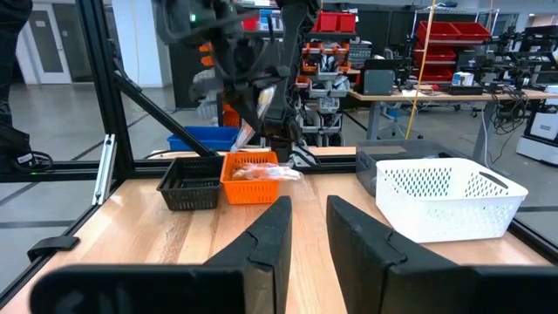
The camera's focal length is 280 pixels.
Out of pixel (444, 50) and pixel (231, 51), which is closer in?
Pixel (231, 51), it seems.

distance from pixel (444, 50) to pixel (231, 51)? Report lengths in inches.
~157.6 inches

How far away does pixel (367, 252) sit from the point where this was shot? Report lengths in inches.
Estimated at 2.6 inches.

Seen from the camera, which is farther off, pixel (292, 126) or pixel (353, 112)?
The more distant is pixel (353, 112).

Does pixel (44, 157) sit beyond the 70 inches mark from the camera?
no

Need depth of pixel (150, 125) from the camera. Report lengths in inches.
It's about 148.8 inches away.

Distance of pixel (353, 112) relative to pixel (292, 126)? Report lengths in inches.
I get 138.4 inches.

